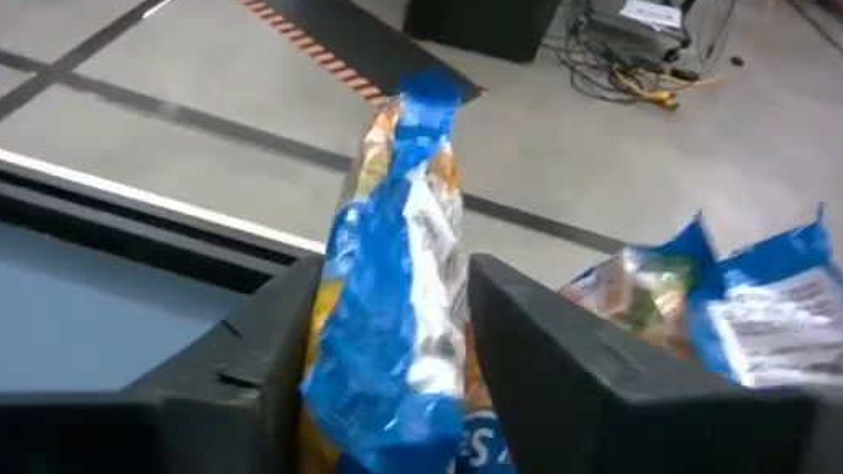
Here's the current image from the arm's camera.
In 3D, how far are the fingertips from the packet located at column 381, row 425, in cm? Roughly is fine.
About 4 centimetres straight-line.
